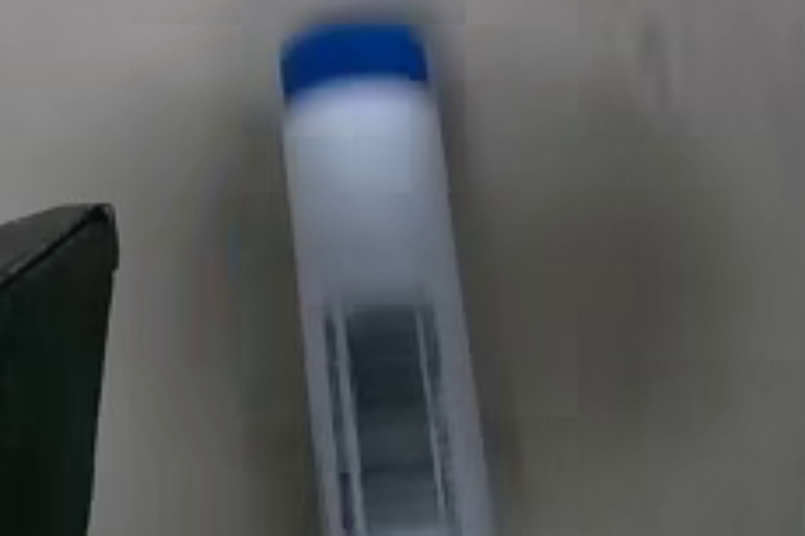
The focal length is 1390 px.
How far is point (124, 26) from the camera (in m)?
0.139
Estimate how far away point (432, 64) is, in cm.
13.6
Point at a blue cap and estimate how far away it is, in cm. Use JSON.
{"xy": [327, 54], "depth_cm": 13.0}
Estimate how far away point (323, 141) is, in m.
0.125
